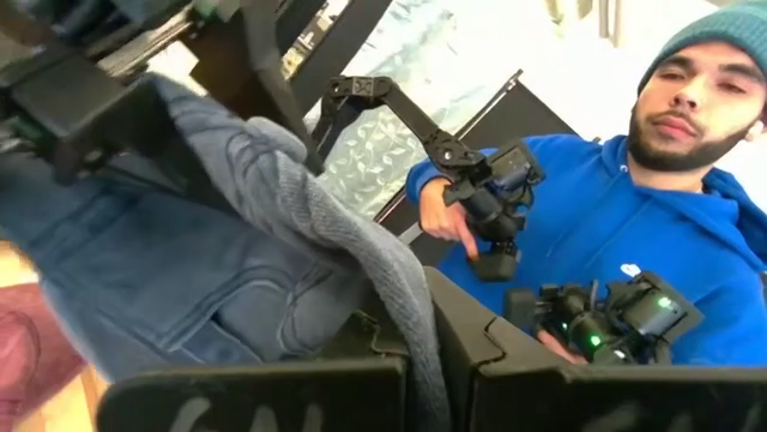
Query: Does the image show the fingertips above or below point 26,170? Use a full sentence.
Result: The fingertips appear below point 26,170 in the image.
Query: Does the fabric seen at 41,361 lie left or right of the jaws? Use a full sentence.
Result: Compared with the jaws, the fabric seen at 41,361 is off to the left.
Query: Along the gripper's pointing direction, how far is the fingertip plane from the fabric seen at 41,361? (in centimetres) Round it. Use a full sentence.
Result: Along where the gripper points, the separation between its tips and the fabric seen at 41,361 is 20 centimetres.
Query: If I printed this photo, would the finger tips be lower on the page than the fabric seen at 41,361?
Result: No.
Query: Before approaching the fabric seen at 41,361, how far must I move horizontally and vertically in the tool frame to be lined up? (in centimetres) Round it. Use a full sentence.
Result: Aligning the claw with the fabric seen at 41,361 in the gripper's own frame takes 34 centimetres to the left and 20 centimetres down.
